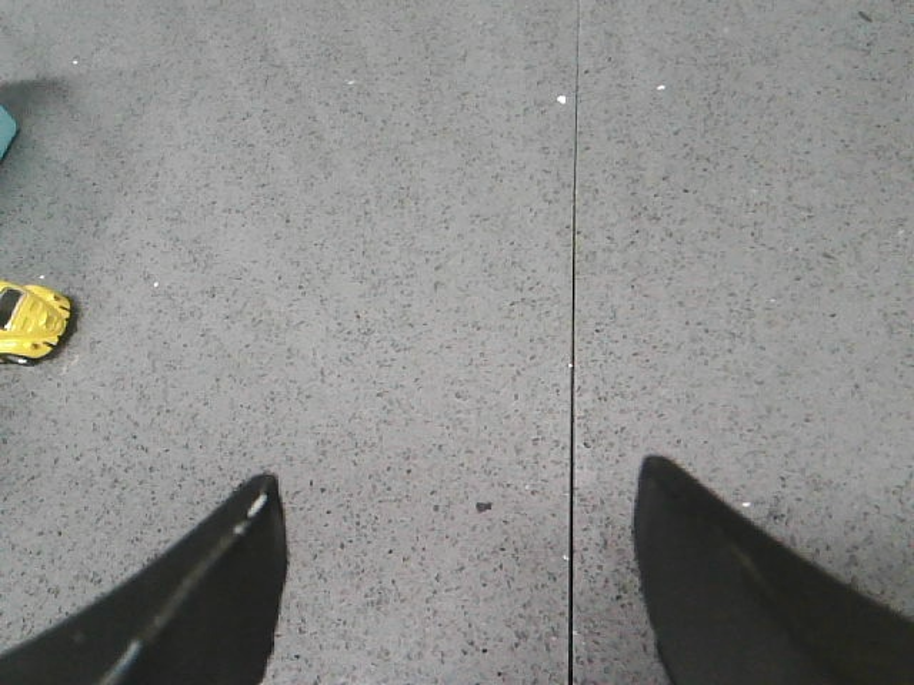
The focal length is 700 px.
**teleop check: sideways distance from claw to the yellow beetle? Give it in m.**
0.245 m left

